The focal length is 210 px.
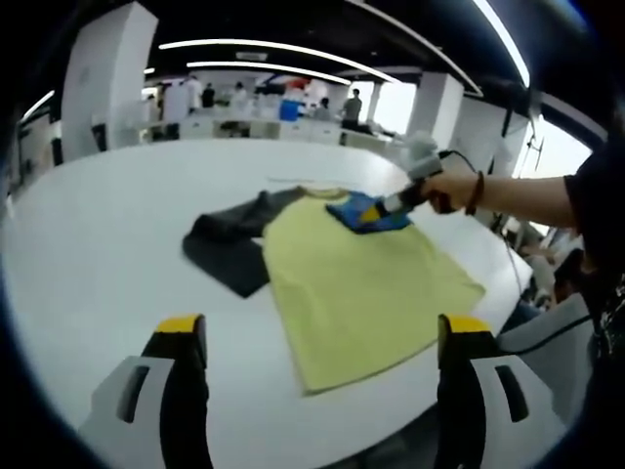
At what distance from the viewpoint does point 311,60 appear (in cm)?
471.4

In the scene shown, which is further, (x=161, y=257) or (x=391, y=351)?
(x=161, y=257)

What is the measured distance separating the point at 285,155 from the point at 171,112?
6.345ft

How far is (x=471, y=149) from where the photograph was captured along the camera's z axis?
11.537 feet

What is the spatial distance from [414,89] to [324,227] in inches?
220.98

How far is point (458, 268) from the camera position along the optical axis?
1.184 feet

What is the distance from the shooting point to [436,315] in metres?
0.253

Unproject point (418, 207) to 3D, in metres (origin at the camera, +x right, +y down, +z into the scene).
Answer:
(0.308, -0.070, 0.598)

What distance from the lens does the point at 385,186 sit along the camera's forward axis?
706mm

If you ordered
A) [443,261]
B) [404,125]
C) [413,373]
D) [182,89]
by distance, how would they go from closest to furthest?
[413,373], [443,261], [182,89], [404,125]

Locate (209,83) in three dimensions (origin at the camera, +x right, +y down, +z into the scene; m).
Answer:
(-3.345, -4.425, 4.447)

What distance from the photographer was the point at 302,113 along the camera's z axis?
4.987 metres

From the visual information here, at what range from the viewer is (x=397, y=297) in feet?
0.900

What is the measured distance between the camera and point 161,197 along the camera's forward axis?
1.209 feet

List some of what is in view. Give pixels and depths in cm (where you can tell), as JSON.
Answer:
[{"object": "wide white bench", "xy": [89, 244]}, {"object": "garment", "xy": [361, 283], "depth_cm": 28.7}]

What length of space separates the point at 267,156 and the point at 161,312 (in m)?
0.670

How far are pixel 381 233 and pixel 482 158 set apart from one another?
4.759 meters

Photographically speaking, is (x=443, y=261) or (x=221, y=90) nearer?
(x=443, y=261)
